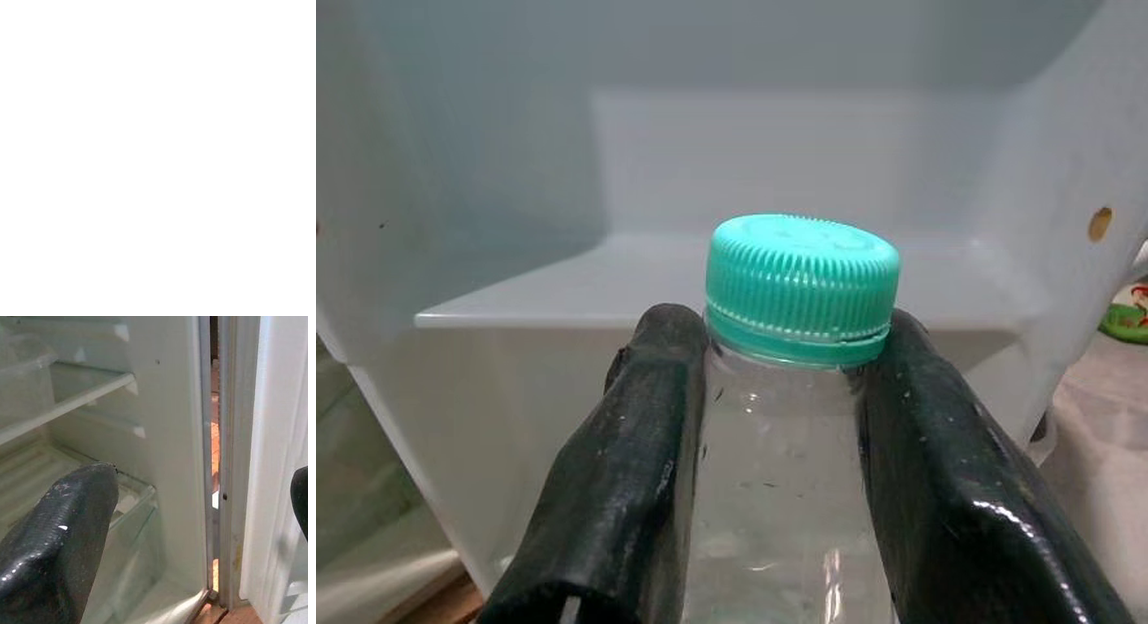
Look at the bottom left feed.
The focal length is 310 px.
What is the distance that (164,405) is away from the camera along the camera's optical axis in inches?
14.29

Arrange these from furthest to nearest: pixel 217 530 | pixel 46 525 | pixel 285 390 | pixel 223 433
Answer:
pixel 217 530 > pixel 223 433 > pixel 285 390 > pixel 46 525

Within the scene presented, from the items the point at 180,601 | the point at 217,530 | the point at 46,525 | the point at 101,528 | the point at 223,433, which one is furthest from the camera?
the point at 180,601

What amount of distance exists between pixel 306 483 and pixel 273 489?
232 millimetres

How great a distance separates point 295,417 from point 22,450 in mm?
469

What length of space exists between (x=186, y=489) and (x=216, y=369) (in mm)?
183

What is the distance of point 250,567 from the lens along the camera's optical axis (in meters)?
0.43

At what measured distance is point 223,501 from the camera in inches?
16.06

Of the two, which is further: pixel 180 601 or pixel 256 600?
pixel 180 601

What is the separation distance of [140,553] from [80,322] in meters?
0.37

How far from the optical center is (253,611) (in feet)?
1.89

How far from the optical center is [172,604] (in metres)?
0.56

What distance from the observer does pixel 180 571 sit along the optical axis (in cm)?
57.5

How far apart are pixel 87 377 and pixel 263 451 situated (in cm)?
25.1

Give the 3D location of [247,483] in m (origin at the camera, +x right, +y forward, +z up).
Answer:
(0.111, 0.348, -0.016)

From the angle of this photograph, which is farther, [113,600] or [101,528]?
[113,600]

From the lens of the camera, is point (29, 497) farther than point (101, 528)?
Yes

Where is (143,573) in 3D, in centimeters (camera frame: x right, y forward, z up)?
(-1.8, 56.8, -19.2)

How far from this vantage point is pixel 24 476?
499mm

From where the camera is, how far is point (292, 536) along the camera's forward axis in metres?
0.31

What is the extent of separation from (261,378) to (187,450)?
5.82 inches

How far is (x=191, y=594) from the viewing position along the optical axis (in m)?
0.56

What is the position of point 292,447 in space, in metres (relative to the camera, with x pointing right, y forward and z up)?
(0.123, 0.256, 0.020)
